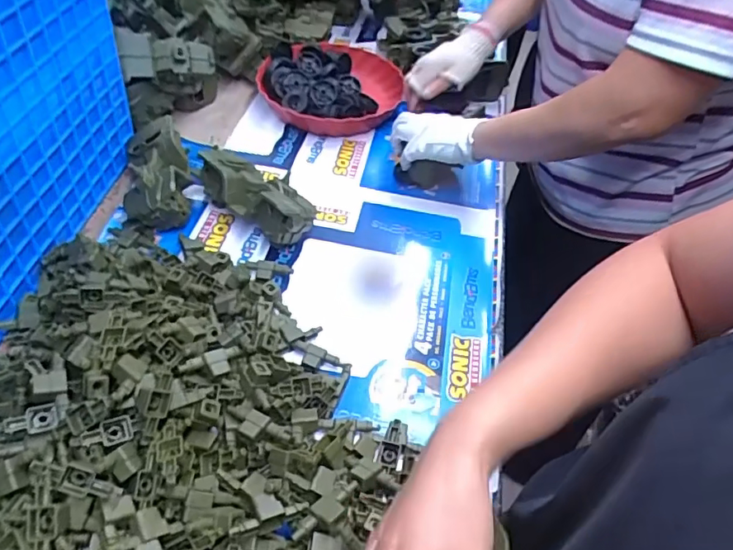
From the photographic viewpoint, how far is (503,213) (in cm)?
77.8

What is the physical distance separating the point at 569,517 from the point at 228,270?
18.63 inches

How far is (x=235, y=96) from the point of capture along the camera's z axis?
94.7 centimetres

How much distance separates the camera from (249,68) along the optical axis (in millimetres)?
934

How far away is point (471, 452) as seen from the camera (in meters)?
0.290

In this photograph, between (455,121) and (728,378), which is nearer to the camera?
(728,378)

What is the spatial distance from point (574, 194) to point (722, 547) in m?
0.611

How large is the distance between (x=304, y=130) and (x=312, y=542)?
2.052ft

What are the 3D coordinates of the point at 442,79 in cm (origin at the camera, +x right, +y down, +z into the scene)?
(11.1, -28.6, 78.8)

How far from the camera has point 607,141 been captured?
1.808 feet

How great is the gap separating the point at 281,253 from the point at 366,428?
0.268 m

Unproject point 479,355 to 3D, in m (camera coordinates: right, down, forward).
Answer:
(0.130, 0.093, 0.621)

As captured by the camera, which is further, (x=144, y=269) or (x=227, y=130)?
(x=227, y=130)

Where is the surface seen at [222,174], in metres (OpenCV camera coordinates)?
(-0.184, -0.128, 0.689)

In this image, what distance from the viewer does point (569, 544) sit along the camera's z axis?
0.259 metres

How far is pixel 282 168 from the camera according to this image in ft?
2.643

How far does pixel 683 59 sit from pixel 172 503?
57.0 centimetres

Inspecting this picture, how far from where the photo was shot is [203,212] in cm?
74.5

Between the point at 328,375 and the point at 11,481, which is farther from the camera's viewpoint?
the point at 328,375

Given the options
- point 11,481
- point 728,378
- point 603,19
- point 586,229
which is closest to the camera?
point 728,378

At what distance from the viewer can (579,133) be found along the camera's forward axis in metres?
0.552

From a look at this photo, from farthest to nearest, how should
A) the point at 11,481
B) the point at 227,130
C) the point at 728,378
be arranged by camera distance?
the point at 227,130 > the point at 11,481 > the point at 728,378

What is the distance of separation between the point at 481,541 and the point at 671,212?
549 mm
